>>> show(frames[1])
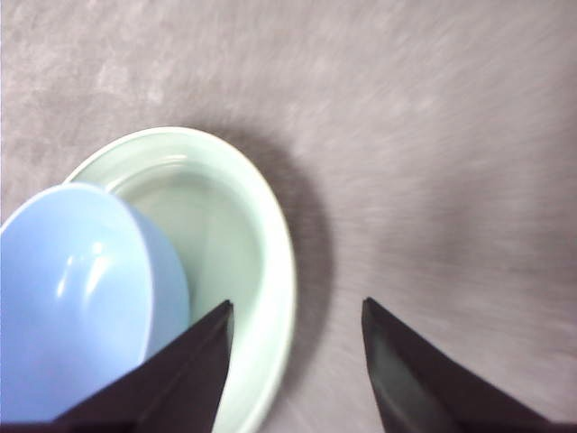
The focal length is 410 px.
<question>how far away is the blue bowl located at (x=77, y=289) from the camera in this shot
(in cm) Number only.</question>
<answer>24.7</answer>
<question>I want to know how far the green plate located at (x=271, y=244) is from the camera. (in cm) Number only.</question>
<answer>20.8</answer>
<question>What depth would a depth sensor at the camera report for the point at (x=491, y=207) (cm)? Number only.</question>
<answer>17.8</answer>
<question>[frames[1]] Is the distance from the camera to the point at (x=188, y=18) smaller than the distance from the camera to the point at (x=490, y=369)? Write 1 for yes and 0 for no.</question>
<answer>0</answer>
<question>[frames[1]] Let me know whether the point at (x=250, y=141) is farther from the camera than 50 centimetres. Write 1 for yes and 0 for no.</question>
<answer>0</answer>
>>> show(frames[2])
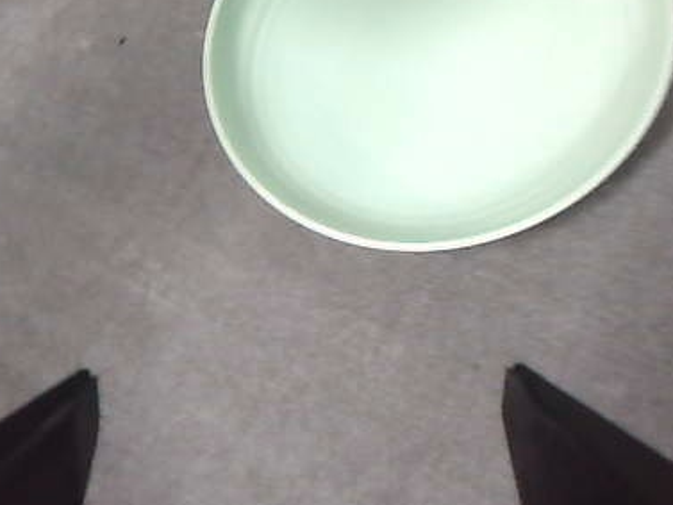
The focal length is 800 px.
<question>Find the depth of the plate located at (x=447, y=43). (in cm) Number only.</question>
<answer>36.3</answer>
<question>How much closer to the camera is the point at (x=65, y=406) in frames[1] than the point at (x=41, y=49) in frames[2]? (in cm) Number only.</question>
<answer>19.1</answer>
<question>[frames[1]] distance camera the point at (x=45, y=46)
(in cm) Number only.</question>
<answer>36.4</answer>
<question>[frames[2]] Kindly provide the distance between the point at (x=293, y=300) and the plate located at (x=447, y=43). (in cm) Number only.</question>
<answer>13.5</answer>
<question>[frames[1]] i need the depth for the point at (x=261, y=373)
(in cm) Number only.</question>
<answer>19.6</answer>
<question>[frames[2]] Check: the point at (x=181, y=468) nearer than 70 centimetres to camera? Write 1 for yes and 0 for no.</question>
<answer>1</answer>
